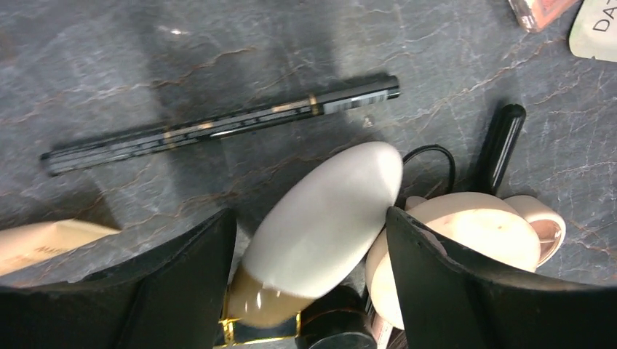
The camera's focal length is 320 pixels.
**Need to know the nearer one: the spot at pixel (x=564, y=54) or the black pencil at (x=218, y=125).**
The black pencil at (x=218, y=125)

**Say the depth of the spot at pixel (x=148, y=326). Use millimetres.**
Around 69 millimetres

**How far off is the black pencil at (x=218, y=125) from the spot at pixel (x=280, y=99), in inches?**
Around 1.1 inches

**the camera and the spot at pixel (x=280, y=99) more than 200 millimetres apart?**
Nope

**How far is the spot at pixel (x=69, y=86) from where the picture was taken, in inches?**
Around 4.4 inches

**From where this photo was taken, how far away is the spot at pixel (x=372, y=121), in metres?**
Around 0.141 metres

